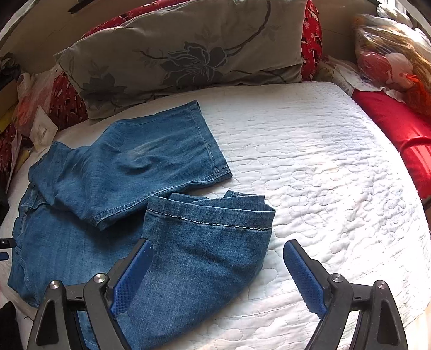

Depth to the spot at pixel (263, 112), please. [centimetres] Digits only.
32.9

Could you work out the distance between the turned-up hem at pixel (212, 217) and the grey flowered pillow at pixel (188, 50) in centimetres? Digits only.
37.9

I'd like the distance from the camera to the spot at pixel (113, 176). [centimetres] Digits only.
23.0

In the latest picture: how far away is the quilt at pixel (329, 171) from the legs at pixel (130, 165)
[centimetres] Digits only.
29.7

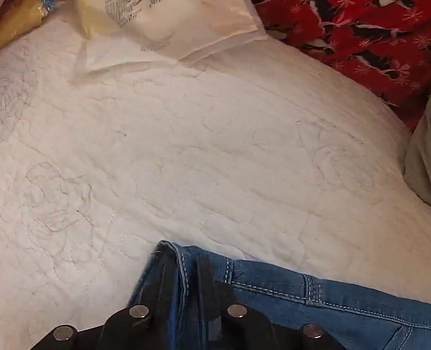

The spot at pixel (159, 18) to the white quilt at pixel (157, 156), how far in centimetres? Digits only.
11.9

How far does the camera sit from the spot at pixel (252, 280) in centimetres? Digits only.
11.7

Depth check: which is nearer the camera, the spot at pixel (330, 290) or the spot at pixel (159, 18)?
spot at pixel (330, 290)

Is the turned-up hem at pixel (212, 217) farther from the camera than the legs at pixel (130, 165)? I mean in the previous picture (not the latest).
No

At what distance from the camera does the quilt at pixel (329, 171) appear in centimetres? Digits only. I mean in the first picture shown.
22.6

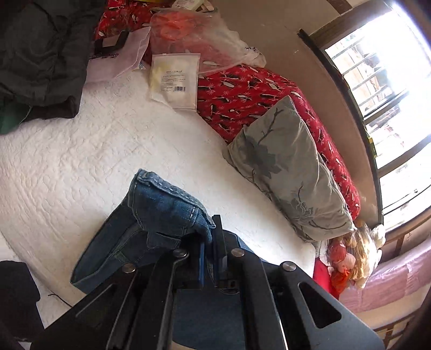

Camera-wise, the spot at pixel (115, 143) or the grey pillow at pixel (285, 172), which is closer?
spot at pixel (115, 143)

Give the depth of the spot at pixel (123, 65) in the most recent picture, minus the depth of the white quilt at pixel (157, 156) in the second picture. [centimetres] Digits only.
16.4

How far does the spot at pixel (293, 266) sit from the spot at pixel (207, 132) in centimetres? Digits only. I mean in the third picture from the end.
24.4

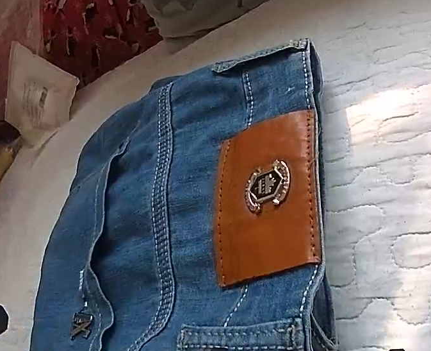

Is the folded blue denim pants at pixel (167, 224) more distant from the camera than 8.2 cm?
Yes

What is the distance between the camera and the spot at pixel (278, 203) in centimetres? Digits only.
16.2

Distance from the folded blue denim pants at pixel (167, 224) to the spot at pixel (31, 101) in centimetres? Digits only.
54.3

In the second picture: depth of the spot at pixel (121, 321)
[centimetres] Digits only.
6.3

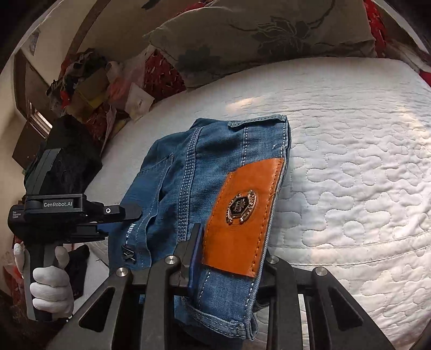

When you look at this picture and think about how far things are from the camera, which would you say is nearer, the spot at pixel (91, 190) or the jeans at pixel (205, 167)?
jeans at pixel (205, 167)

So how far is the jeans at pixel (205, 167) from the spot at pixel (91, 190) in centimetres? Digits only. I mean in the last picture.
54.6

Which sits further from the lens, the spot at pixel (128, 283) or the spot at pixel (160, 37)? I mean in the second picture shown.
spot at pixel (160, 37)

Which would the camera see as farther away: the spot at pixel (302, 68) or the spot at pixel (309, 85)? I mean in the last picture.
spot at pixel (302, 68)

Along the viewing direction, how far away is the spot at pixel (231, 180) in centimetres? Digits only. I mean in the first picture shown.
23.7

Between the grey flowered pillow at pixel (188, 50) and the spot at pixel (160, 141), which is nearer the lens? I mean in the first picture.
spot at pixel (160, 141)

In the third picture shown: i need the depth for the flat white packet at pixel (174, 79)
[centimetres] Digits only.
44.9

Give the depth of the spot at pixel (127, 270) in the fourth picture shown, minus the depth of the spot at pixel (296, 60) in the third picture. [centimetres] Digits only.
-30.6

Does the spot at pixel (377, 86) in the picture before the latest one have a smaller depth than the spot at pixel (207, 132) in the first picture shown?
Yes

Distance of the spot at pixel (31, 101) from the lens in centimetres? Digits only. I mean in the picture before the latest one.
62.5

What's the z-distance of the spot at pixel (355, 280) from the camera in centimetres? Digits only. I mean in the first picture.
13.4

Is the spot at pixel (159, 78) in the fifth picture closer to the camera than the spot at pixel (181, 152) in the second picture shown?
No

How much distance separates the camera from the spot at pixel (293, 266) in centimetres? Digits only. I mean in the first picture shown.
9.0

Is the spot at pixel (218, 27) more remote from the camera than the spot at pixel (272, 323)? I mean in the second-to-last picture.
Yes

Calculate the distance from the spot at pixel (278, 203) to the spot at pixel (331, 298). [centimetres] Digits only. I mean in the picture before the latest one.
5.0

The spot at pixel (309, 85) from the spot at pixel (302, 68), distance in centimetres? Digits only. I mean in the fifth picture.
9.5

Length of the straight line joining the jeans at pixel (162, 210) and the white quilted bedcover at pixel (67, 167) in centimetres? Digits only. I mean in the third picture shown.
26.9

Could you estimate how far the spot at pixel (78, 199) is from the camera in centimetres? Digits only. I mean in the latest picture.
11.5

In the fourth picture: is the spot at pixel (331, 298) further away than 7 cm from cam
Yes

